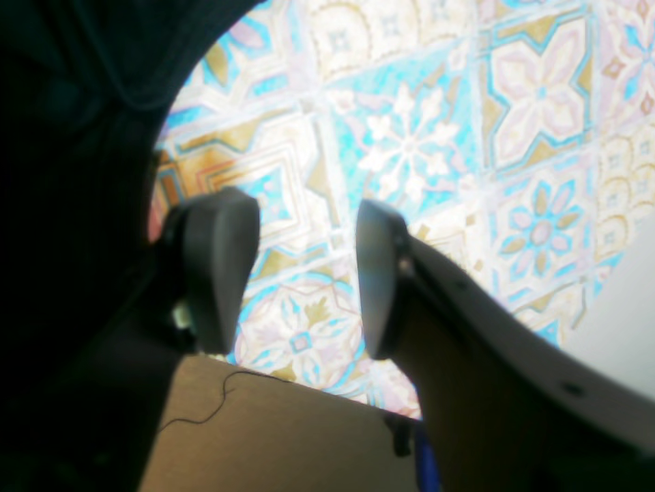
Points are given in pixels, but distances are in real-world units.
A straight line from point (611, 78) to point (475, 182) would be 115 millimetres long.
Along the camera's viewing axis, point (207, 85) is 170 millimetres out.
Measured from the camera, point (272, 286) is 210 millimetres away.
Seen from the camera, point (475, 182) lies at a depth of 241 millimetres.
